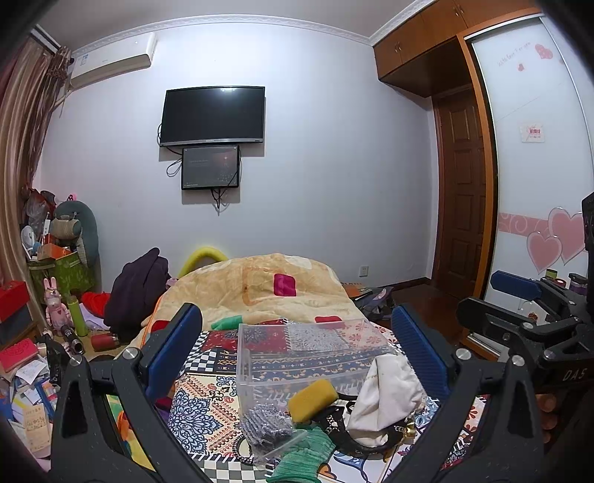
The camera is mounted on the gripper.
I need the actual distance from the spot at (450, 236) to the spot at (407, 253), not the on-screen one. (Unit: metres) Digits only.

0.48

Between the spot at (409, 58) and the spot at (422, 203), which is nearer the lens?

spot at (409, 58)

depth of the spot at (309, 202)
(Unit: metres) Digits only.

1.69

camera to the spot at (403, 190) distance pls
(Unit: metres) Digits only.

1.93

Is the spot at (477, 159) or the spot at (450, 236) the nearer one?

spot at (477, 159)

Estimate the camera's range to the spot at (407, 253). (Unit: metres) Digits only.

2.08

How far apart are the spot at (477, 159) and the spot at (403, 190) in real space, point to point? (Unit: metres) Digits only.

0.81

